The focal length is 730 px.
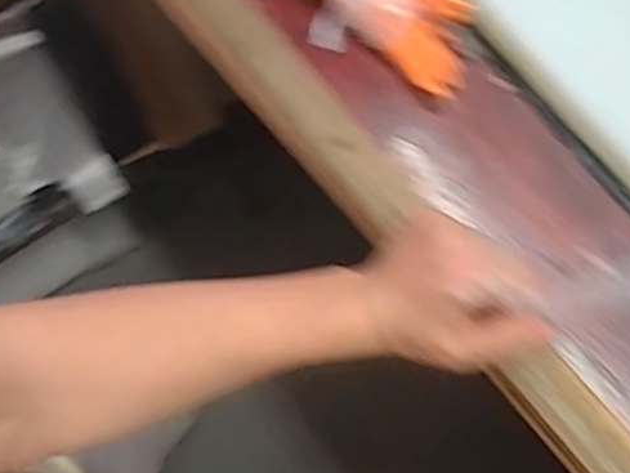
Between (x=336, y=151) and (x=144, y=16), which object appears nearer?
(x=336, y=151)

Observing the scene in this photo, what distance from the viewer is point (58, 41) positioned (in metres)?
1.168

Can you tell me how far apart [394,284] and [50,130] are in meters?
0.910

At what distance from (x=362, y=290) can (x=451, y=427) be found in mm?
953

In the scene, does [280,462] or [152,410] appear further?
[280,462]

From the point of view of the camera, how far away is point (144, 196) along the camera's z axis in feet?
3.915

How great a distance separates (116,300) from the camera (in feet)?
1.189

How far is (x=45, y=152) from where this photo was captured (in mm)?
1176

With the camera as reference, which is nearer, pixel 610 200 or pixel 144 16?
pixel 610 200

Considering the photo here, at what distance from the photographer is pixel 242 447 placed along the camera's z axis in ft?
4.346

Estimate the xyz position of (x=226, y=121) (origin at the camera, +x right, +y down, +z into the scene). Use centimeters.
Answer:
(-13.2, -17.8, 116.3)

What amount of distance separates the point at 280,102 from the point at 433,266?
0.544 ft

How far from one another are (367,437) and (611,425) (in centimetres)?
95.0

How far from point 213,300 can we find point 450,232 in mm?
130

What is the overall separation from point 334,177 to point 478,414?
924 mm

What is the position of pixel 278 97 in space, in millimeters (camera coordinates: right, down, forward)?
(-21, -91, 483)

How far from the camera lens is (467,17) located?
0.457 m

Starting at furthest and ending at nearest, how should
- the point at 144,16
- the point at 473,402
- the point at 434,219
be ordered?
the point at 473,402 → the point at 144,16 → the point at 434,219

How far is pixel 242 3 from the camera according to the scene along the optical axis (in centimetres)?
50.3

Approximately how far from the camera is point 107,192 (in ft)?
3.912

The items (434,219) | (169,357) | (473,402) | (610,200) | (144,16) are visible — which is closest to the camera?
(169,357)

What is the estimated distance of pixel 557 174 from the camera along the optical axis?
1.520 feet

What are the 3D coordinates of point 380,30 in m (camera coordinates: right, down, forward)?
(0.044, -0.131, 0.465)
